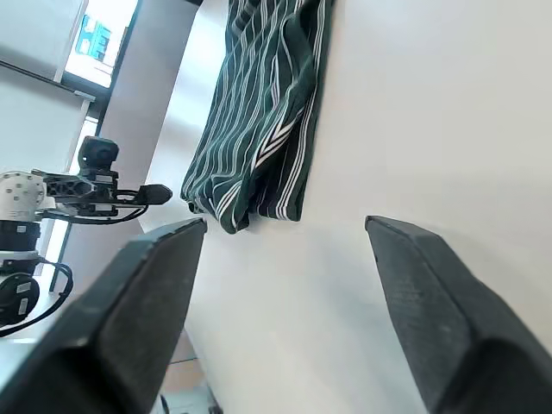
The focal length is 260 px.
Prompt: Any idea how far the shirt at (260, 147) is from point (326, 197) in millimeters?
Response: 73mm

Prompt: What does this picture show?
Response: A dark green striped cloth lies on a white table in front of two dark gripper fingers, with another robot arm at the left.

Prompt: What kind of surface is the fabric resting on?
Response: A white tabletop

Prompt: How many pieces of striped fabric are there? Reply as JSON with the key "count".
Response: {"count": 1}

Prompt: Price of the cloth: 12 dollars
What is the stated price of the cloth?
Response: 12 dollars

